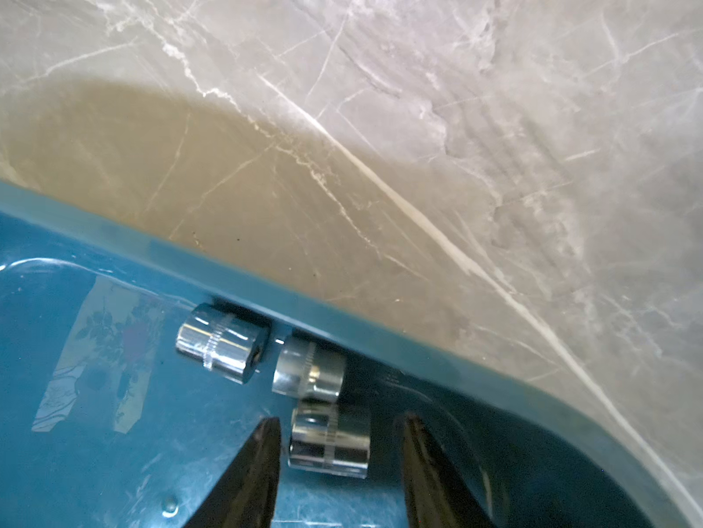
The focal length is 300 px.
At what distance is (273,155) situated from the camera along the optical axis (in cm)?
12.8

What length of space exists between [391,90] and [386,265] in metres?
0.074

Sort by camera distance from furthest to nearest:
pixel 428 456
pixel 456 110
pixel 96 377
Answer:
pixel 456 110 > pixel 96 377 > pixel 428 456

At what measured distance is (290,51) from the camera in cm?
13.7

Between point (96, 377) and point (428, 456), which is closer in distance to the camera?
point (428, 456)

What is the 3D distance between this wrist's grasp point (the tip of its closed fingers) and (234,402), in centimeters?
4.3

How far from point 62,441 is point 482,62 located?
0.229 metres

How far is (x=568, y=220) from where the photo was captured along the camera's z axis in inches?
5.13

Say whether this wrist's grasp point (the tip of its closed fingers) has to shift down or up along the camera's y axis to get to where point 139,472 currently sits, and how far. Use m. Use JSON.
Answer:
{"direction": "down", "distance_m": 0.022}

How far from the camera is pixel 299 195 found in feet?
0.414

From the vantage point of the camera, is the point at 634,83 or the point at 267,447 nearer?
the point at 267,447

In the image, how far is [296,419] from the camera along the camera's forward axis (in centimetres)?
9.5

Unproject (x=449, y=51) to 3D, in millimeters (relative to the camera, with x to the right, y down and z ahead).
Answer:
(44, -91, 140)

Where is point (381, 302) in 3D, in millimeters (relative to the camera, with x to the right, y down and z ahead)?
(12, 15, 121)

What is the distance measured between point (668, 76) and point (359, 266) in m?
0.161

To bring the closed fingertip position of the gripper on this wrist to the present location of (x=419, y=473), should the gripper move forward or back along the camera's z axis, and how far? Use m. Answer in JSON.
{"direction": "back", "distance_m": 0.023}

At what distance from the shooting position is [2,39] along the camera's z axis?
5.17 inches

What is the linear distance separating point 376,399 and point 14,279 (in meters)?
0.152

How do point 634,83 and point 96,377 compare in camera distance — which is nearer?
point 96,377

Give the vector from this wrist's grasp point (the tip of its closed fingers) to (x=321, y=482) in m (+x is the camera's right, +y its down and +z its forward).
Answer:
(-0.006, 0.025, 0.015)

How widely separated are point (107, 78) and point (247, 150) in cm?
7.6

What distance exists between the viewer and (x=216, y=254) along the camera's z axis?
12.1 cm

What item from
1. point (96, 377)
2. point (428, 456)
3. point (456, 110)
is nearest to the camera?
point (428, 456)

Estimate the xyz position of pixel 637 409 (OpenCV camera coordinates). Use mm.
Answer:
(109, 52, 121)

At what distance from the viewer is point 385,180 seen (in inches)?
5.07

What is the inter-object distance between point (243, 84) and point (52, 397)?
0.144 m

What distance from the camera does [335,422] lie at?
9.6cm
